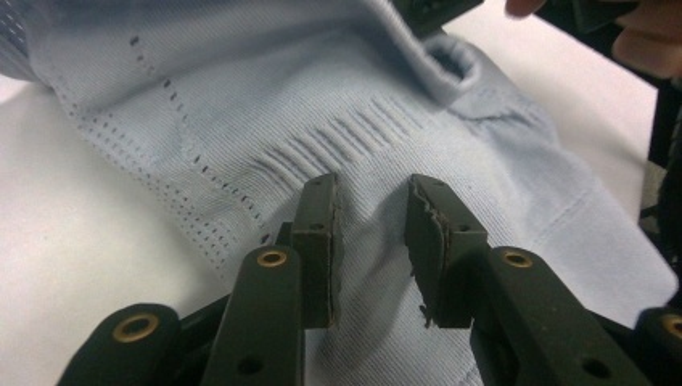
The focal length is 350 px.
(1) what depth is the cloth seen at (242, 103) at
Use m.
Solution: 0.119 meters
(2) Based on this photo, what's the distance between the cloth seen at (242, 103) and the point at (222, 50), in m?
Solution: 0.020 meters
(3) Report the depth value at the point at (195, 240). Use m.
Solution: 0.106 meters
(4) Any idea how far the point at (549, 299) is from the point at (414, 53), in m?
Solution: 0.091 meters
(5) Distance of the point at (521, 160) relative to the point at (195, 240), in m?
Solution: 0.132 meters
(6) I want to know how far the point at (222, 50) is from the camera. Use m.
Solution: 0.119 meters
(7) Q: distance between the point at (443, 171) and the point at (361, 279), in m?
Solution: 0.047 meters
